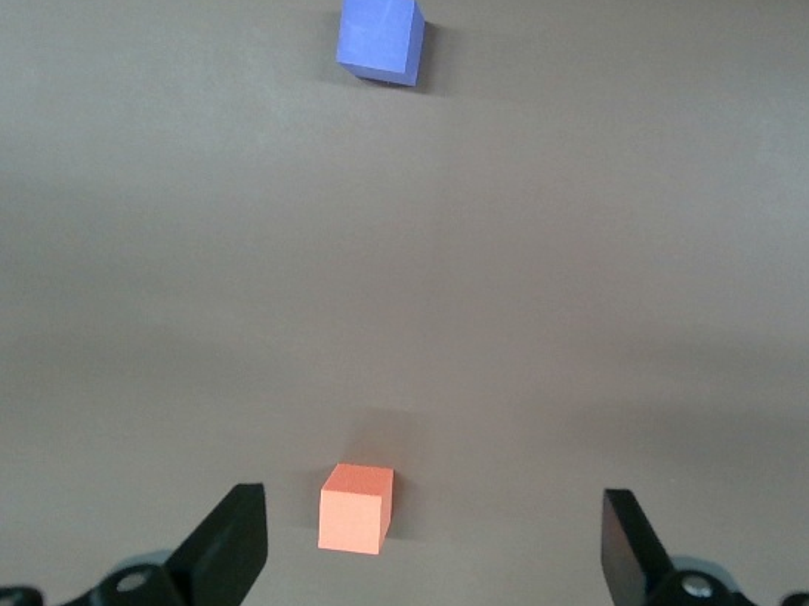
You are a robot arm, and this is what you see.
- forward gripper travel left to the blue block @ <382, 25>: 0.342 m
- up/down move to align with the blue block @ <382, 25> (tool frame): Up by 0.243 m
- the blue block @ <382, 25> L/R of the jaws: Left
